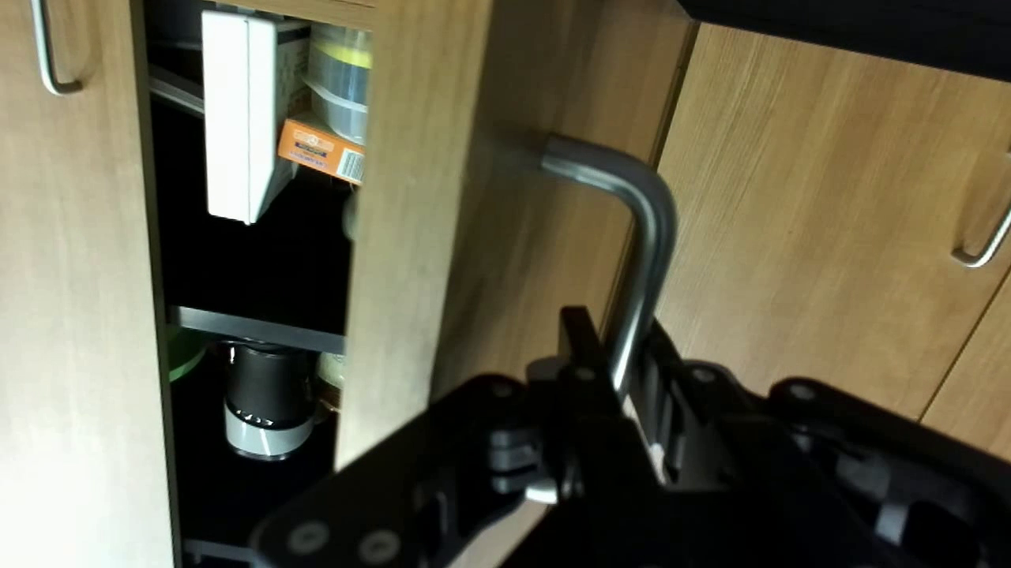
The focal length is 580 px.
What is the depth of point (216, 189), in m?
0.574
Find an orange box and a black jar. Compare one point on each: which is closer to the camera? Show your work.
Orange box: at (320, 148), depth ≈ 57.9 cm
Black jar: at (269, 386), depth ≈ 67.2 cm
Compare the depths: 57.9 < 67.2
Closer to the camera: orange box
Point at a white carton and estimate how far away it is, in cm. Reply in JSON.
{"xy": [229, 117], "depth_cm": 54.8}
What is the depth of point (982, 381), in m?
0.595
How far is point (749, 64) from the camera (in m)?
0.478
